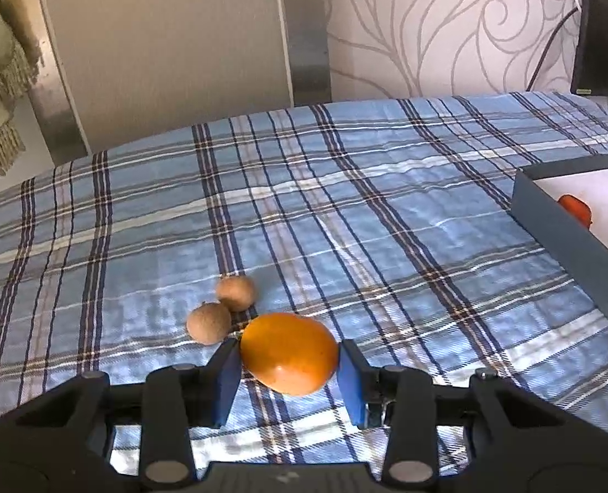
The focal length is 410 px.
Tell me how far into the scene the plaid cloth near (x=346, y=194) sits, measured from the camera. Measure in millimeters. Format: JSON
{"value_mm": 347}
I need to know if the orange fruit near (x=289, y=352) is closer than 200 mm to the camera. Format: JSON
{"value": true}
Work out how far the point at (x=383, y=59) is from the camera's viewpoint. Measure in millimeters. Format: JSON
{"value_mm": 574}
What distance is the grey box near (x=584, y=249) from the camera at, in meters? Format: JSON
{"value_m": 0.227}
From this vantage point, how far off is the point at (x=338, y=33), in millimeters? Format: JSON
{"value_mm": 534}
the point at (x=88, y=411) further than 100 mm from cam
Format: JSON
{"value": false}
